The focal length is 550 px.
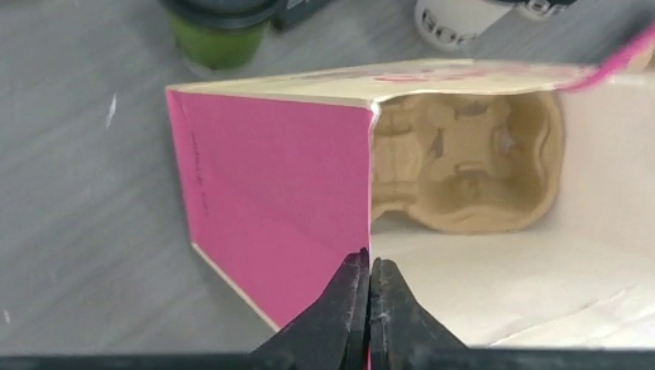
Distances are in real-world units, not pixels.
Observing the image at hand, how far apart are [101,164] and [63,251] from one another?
2.67 inches

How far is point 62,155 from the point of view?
41.4 centimetres

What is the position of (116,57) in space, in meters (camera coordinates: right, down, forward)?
(-0.162, -0.099, 0.441)

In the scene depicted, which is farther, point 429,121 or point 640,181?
point 429,121

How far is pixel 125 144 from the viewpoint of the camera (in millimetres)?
426

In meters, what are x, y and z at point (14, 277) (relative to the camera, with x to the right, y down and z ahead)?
(-0.212, 0.063, 0.388)

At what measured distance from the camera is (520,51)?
529 mm

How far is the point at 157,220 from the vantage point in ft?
1.368

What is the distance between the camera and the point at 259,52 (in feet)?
1.534

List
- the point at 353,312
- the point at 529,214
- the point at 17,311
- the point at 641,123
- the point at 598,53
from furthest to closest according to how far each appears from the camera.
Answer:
the point at 598,53 → the point at 17,311 → the point at 529,214 → the point at 641,123 → the point at 353,312

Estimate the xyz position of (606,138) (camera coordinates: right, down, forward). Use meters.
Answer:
(0.153, -0.026, 0.288)

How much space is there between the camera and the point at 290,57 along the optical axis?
18.62 inches

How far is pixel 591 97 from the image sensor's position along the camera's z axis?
293 mm

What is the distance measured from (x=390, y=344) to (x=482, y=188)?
28.4 cm

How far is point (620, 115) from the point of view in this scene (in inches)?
10.97

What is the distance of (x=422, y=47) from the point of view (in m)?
0.506

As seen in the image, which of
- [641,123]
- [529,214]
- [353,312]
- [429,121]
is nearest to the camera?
[353,312]

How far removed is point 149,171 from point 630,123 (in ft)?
1.080

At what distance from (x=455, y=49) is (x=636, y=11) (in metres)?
0.238

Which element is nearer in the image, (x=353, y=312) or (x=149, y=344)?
(x=353, y=312)

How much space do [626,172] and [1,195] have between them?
0.404m

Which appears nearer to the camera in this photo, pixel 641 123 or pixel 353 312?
pixel 353 312

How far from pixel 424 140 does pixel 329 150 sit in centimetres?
22.5
